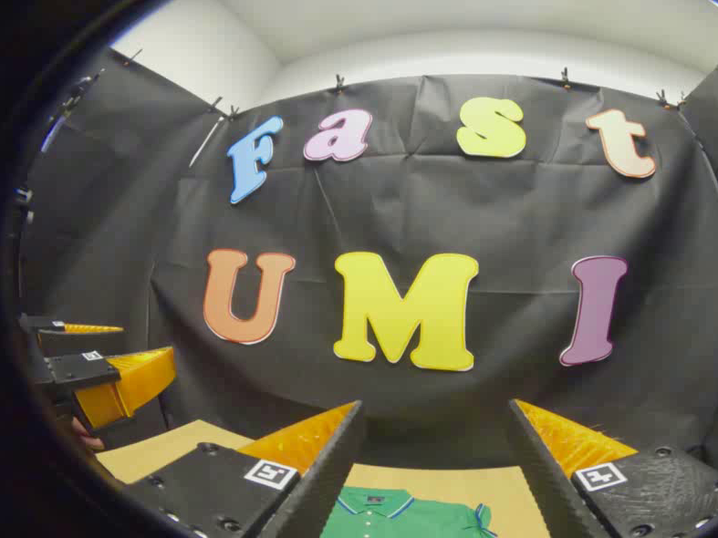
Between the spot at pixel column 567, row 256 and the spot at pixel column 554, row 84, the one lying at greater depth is the spot at pixel column 554, row 84.
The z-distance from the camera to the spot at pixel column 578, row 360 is 51.1 cm.
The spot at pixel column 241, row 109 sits 123.2 cm from the camera.
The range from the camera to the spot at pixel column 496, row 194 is 68.0 cm.
